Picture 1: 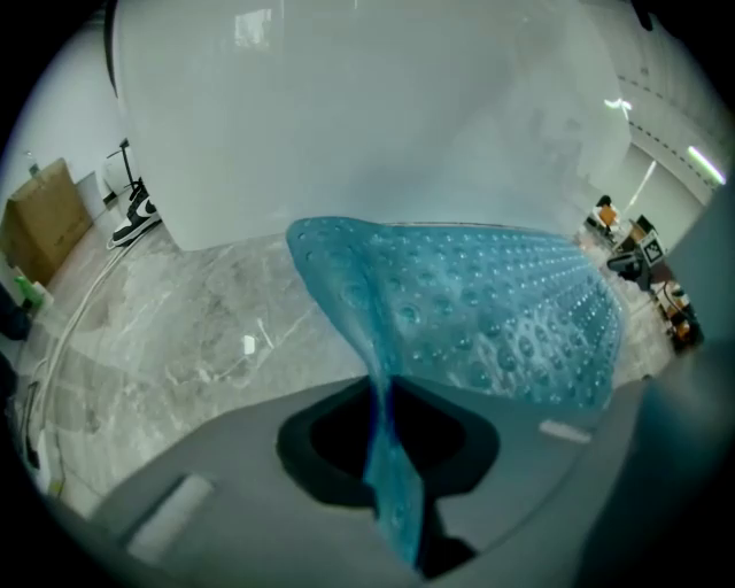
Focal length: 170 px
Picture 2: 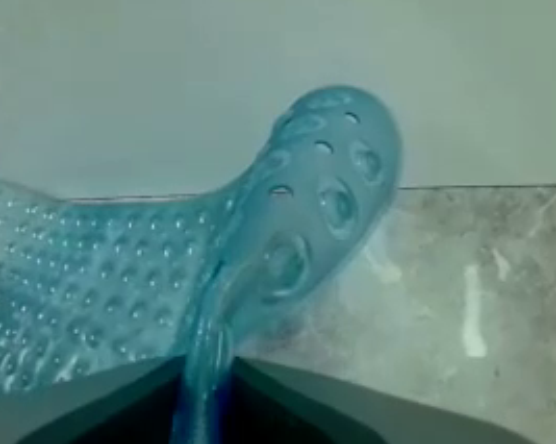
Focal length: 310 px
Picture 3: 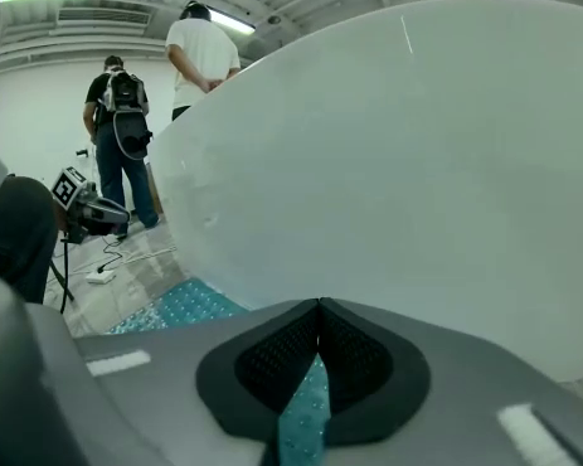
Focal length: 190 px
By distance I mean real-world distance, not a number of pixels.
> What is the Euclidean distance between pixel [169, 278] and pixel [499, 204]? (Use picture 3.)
About 116 cm apart.
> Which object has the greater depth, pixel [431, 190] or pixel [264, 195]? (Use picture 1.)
Pixel [431, 190] is further.
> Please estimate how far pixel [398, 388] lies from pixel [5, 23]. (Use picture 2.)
Straight line: 55 cm.
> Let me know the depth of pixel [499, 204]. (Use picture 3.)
Roughly 14 cm.
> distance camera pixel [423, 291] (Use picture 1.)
The camera is 22 cm from pixel [423, 291].
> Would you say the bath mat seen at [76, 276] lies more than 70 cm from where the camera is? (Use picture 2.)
no
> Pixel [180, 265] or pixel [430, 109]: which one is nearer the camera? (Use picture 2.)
Pixel [430, 109] is nearer the lens.
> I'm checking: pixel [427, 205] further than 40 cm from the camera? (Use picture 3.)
no
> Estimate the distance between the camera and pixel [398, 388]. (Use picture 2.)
24 cm.
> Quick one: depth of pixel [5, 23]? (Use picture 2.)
I'd estimate 25 cm.
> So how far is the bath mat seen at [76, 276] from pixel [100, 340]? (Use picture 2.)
I'd say 13 cm.
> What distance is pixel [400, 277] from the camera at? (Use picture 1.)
About 19 cm.
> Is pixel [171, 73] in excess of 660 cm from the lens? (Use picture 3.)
no
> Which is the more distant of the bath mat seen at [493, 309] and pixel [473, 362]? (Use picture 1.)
Looks like the bath mat seen at [493, 309].
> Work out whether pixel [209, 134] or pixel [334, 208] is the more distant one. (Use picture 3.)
Pixel [209, 134] is further away.
